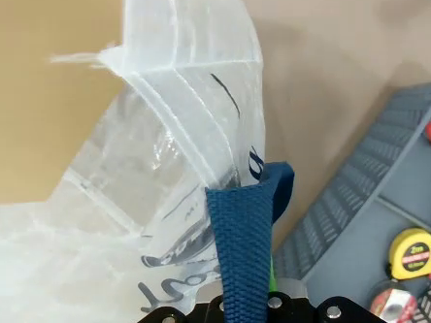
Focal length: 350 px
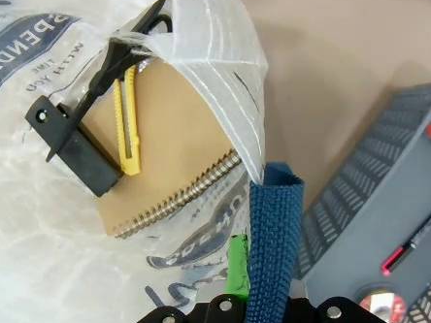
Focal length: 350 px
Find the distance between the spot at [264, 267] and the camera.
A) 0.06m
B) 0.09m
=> B) 0.09m
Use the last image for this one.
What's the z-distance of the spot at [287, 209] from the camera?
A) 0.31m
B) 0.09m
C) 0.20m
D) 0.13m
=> B) 0.09m
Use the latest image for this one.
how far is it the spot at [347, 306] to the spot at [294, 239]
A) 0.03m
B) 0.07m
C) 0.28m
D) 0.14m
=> A) 0.03m
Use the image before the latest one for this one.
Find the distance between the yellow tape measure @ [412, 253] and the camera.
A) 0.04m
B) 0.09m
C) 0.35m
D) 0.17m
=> C) 0.35m
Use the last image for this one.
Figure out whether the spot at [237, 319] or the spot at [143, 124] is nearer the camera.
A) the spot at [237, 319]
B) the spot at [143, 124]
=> A) the spot at [237, 319]
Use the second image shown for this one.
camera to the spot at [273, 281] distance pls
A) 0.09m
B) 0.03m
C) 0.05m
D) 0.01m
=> A) 0.09m
